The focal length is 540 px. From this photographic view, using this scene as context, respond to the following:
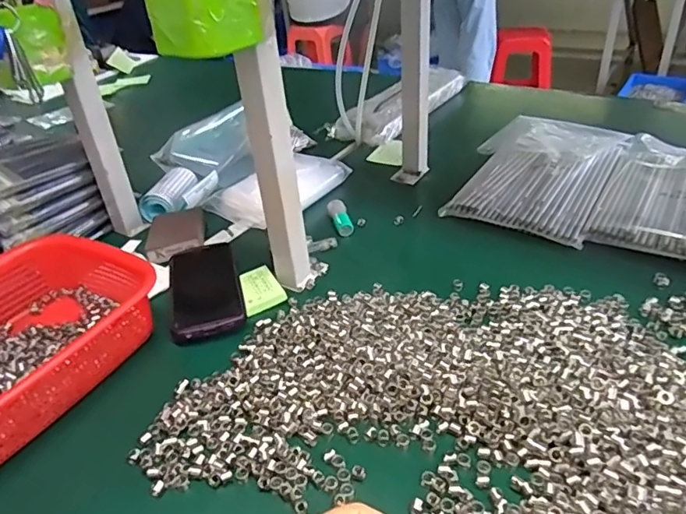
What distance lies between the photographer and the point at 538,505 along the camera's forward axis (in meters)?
0.378

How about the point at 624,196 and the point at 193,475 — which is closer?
the point at 193,475

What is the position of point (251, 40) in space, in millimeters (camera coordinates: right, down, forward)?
(-77, -182, 448)

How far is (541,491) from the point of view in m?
0.390

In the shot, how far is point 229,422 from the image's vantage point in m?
0.464

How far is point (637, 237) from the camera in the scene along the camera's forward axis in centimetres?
65.4

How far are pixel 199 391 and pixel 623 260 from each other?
0.496 m

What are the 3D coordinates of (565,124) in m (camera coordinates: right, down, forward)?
(0.385, -0.229, 0.928)

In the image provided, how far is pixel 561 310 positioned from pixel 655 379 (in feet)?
0.398

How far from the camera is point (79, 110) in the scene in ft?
2.208

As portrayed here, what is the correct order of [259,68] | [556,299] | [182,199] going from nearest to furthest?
[259,68]
[556,299]
[182,199]

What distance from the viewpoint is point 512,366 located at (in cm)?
48.1

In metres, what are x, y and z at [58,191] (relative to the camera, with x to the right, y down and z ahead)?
(-0.378, -0.086, 0.712)

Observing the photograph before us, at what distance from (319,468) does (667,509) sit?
247 mm

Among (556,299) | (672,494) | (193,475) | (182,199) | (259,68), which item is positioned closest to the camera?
(672,494)

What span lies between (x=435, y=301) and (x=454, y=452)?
0.185 m

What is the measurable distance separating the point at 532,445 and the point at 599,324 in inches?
7.06

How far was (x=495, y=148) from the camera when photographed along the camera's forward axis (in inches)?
35.86

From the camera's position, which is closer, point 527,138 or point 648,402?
point 648,402

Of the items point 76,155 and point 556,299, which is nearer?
point 556,299

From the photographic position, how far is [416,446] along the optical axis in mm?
438

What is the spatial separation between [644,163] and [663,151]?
5.2 cm

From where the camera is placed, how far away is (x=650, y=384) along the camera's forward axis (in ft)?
1.464
